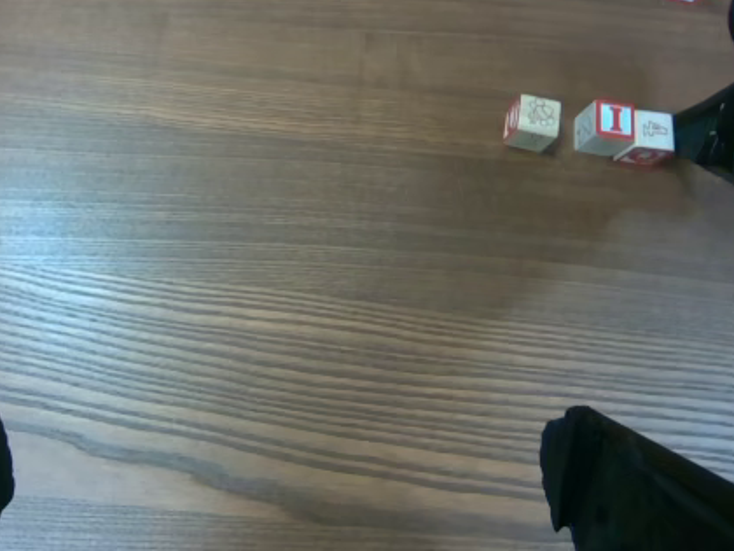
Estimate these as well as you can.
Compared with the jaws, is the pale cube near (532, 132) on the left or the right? Right.
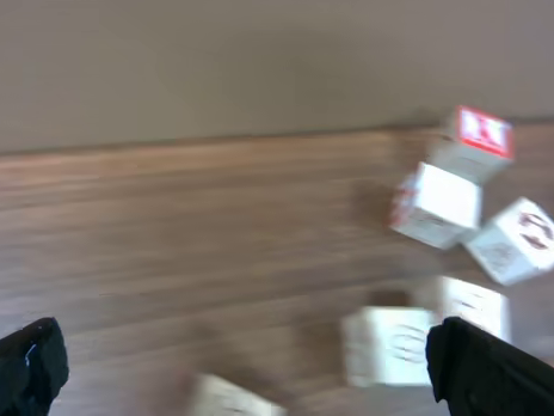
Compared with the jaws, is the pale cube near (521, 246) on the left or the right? Right.
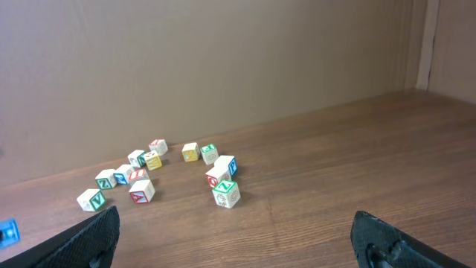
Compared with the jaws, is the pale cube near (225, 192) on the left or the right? Left.
